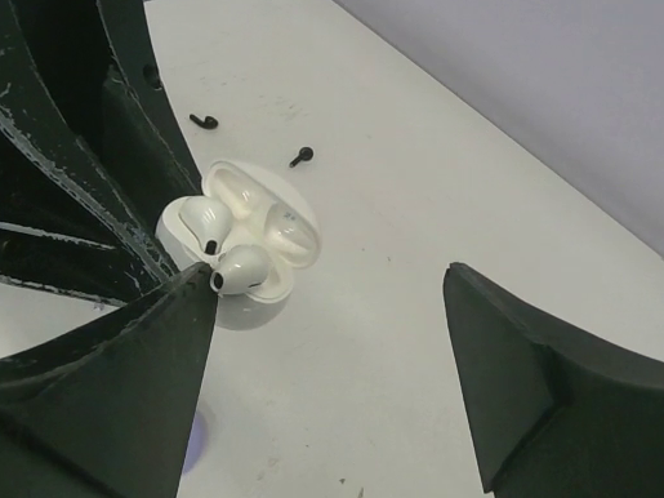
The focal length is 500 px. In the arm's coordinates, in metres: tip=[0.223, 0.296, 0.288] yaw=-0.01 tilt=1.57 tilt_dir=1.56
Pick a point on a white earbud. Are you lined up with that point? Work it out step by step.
White earbud: pixel (244, 268)
Spot straight below the gripper: (249, 477)
Offset right in the image: about -0.025 m
Offset up in the image: about 0.003 m
Image right, in the arm's axes = (cos(yaw), sin(yaw)) = (cos(-0.01), sin(-0.01)) = (1.000, -0.010)
Image up, in the arm's axes = (-sin(yaw), cos(yaw)) = (0.010, 1.000)
Move = offset right * image right + offset up * image up = -0.025 * (1.000, -0.010) + 0.003 * (0.010, 1.000) = (-0.025, 0.003) m
Goal = tip + move = (0.223, 0.296) + (-0.025, 0.003) = (0.198, 0.299) m
Distance to move = sqrt((-0.025)^2 + 0.003^2) = 0.025 m
Lined up (within 0.02 m)? 0.025 >= 0.02, so no
